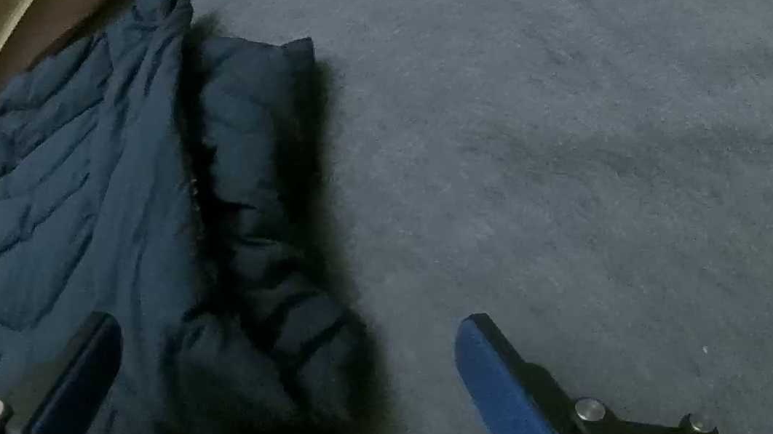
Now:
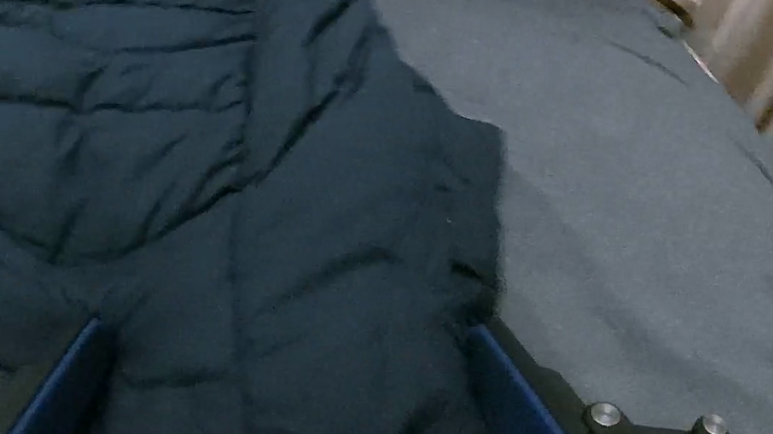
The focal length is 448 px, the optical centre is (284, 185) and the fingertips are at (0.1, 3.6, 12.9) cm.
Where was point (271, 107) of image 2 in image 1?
[97, 175]
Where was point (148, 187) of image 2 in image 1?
[53, 261]
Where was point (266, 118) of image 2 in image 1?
[95, 178]
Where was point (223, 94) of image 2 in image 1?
[80, 176]
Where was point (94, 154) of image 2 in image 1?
[33, 259]
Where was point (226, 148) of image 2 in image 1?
[83, 212]
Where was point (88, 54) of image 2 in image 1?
[23, 199]
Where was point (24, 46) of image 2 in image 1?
out of view
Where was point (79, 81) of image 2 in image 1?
[20, 221]
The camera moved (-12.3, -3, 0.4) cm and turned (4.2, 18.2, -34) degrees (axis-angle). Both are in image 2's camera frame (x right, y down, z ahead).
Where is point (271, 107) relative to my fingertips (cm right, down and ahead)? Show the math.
Match in image 1: (97, 175)
Lens distortion: small
With the camera's turn undone = (97, 175) rotated by (-4.2, -18.2, 34) degrees = (-52, 38)
Shift in x = -52 - 271 = -323 px
Pixels from centre = -52 - 284 = -336 px
Depth = (focal length * move right - pixels from centre * move ahead) / shift = (448 * (-12.3) - (-336) * 0.4) / (-323) = (-5510.4 - (-134.4)) / (-323) = -5376 / (-323) = 16.6 cm
Right of the camera = (x - centre x) * depth / focal length = (271 - 284) * 16.6 / 448 = -0.5 cm
Down from the camera = (y - centre y) * depth / focal length = (107 - 185) * 16.6 / 448 = -2.9 cm
From the fingertips = (right, down, depth) - fingertips = (-0.5, -2.9, 16.6) - (0.1, 3.6, 12.9) = (-0.6, -6.5, 3.7) cm
Between the fingers? no
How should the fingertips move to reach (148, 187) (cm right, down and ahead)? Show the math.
Match in image 1: (53, 261)
Lens distortion: too large to triangulate
Depth: about 14.4 cm
Right of the camera = (x - centre x) * depth / focal length = (148 - 284) * 14.4 / 448 = -4.4 cm
Down from the camera = (y - centre y) * depth / focal length = (187 - 185) * 14.4 / 448 = 0.1 cm
From the fingertips = (right, down, depth) - fingertips = (-4.4, 0.1, 14.4) - (0.1, 3.6, 12.9) = (-4.5, -3.5, 1.5) cm
Between the fingers? no
